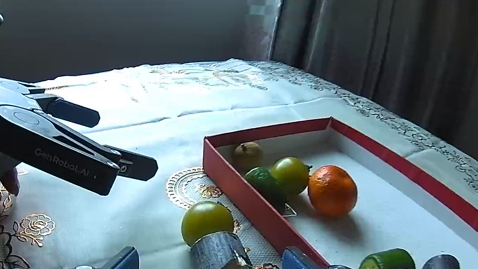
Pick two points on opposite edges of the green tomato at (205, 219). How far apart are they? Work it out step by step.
True span ≈ 3.5 cm
Opposite edges: (181, 229), (230, 211)
Apparent span = √((230 − 181)² + (229 − 211)²) = 52 px
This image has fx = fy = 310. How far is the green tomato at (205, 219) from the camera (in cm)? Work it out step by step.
Distance = focal length × true span ÷ apparent span = 310 × 3.5 ÷ 52 = 20.9 cm
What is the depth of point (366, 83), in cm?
82.9
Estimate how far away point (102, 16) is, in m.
0.837
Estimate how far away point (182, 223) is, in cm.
20.4
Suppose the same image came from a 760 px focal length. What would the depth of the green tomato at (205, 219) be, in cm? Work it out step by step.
Distance = focal length × true span ÷ apparent span = 760 × 3.5 ÷ 52 = 51.2 cm
